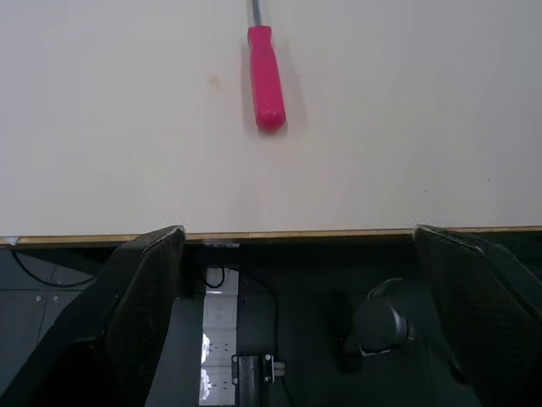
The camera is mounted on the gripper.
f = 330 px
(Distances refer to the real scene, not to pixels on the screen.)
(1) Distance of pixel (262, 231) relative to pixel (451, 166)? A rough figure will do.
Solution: It comes to 6 inches.
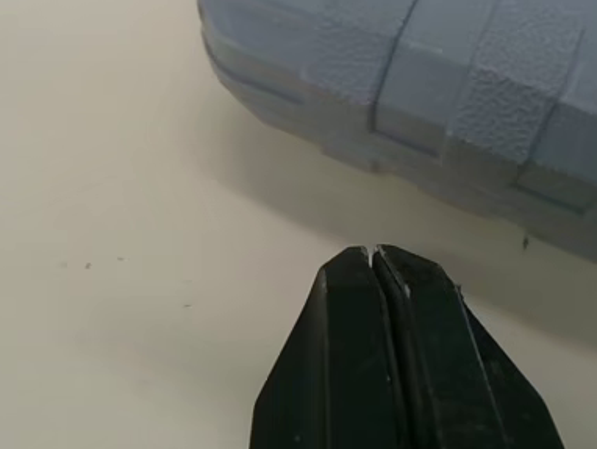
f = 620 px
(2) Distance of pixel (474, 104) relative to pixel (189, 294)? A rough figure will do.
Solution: It comes to 3 inches.
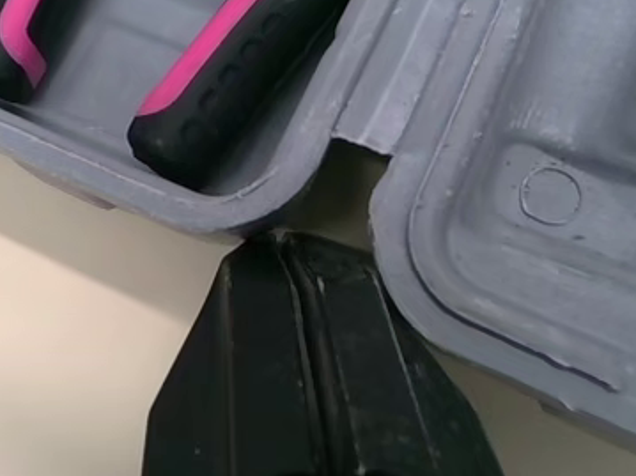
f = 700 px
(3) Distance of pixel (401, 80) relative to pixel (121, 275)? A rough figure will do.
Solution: It comes to 2 inches.
